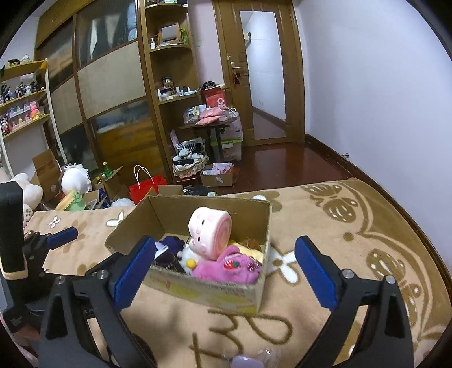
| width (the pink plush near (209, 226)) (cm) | 6.3 |
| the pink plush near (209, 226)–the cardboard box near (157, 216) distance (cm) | 16.7 |
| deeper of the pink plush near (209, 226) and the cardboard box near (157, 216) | cardboard box |
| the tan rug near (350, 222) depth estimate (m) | 0.311 |
